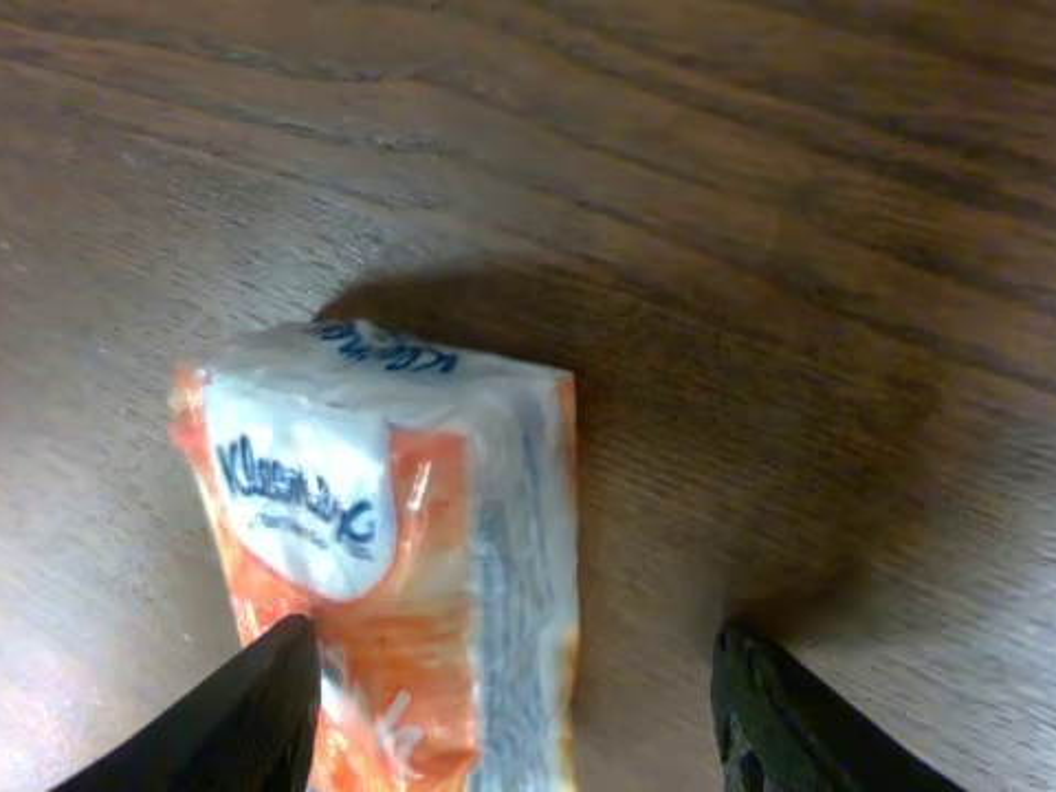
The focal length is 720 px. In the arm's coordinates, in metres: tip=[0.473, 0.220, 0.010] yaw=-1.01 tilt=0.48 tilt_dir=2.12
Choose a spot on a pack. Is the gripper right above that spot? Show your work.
Pack: pixel (392, 548)
Spot straight below the gripper: (511, 655)
Offset right in the image: about -0.008 m
Offset up in the image: about 0.023 m
Image right, in the arm's axes = (cos(yaw), sin(yaw)) = (cos(-1.01), sin(-1.01)) = (0.532, -0.847)
Image up, in the arm's axes = (-sin(yaw), cos(yaw)) = (0.847, 0.532)
Move = offset right * image right + offset up * image up = -0.008 * (0.532, -0.847) + 0.023 * (0.847, 0.532) = (0.015, 0.019) m
Goal = tip + move = (0.473, 0.220) + (0.015, 0.019) = (0.488, 0.239) m
Length of the move = sqrt(0.015^2 + 0.019^2) = 0.024 m
Lined up (within 0.02 m)? 0.024 >= 0.02, so no
